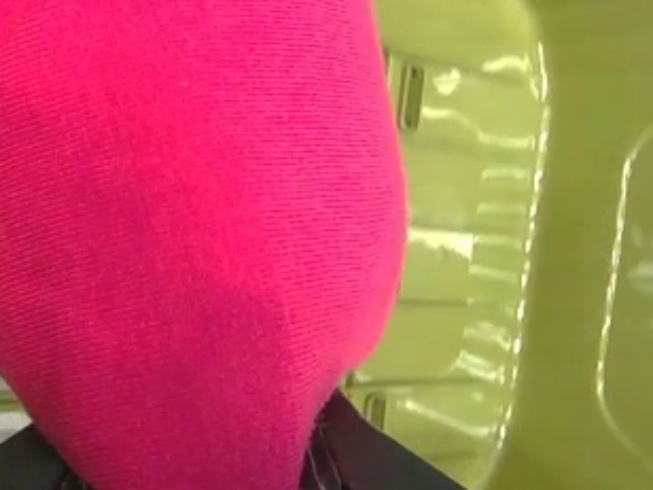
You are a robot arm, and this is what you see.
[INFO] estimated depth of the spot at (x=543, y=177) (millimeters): 362
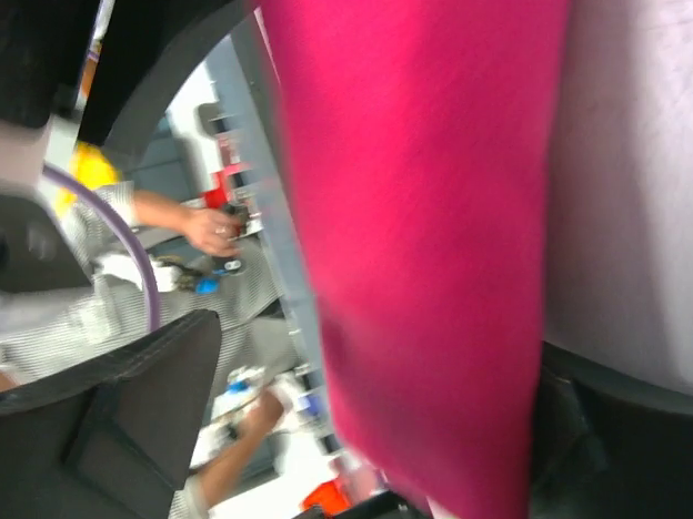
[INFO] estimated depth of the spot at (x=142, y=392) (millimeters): 91
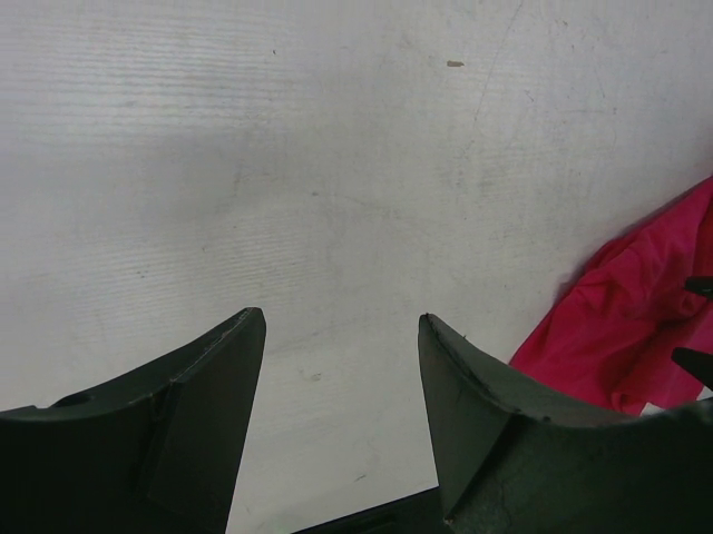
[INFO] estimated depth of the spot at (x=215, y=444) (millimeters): 104
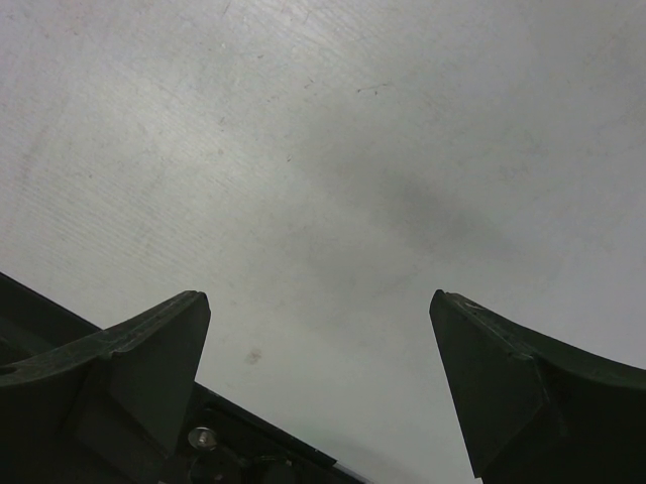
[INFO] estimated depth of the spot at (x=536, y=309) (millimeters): 334
